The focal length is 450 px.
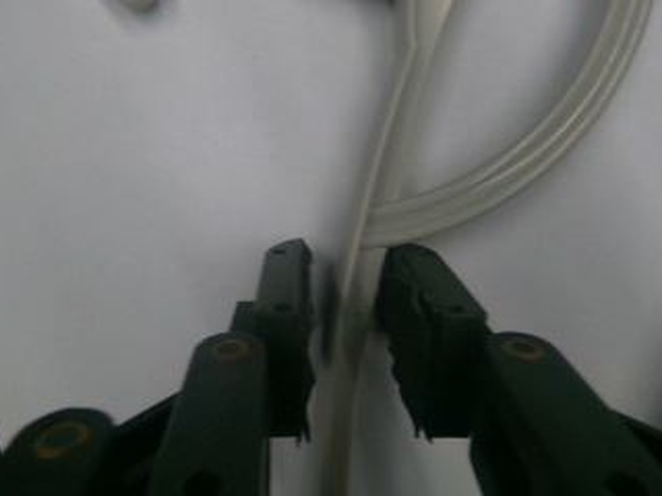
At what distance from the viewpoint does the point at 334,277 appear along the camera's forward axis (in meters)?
0.098

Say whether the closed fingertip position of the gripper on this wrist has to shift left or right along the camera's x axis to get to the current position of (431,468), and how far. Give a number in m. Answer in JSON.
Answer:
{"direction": "right", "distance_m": 0.020}

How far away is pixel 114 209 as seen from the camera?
11.9 cm

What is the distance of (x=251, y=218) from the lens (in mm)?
120

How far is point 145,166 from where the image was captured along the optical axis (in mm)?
118

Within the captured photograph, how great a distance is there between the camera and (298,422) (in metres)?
0.075

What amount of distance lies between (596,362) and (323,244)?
65 millimetres

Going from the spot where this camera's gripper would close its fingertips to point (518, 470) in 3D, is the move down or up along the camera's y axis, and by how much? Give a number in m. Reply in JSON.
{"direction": "down", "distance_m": 0.023}

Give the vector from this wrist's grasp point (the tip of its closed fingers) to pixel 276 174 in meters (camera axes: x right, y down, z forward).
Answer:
(-0.018, -0.026, 0.006)

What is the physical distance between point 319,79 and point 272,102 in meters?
0.014

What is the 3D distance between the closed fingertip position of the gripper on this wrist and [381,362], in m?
0.024

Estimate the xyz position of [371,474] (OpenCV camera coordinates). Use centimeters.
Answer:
(0.9, 5.1, 10.1)

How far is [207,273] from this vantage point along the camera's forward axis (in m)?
0.121

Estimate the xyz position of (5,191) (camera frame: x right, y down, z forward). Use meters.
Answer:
(-0.089, -0.016, 0.118)

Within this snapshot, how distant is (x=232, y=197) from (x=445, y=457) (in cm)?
8.2

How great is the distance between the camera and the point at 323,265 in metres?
0.098

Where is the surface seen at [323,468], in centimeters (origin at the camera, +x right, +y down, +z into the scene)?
(-0.2, 5.0, 10.2)

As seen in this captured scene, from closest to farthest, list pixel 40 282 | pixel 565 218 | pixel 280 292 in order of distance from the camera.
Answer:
1. pixel 280 292
2. pixel 565 218
3. pixel 40 282

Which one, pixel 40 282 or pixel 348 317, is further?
pixel 40 282

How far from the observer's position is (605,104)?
0.316 ft

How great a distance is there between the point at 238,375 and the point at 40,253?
0.294 ft

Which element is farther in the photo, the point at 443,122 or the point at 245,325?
the point at 443,122

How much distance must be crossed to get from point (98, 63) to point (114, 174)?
2.9 cm

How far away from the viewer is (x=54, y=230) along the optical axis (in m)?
0.119

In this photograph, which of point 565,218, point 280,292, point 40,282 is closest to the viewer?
point 280,292

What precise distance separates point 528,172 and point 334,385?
0.060 metres
